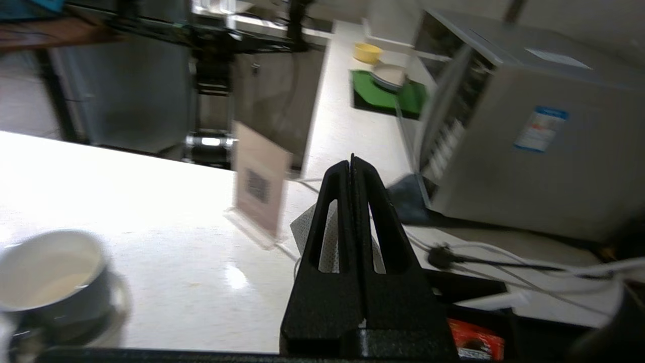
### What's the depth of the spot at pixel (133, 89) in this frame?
150.7 cm

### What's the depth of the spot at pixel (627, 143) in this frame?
43.9 cm

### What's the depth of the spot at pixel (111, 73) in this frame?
146.6 cm

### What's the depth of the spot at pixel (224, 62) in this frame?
117.9 cm

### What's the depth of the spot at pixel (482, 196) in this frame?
51.2 cm

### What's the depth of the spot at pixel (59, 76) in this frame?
128.2 cm

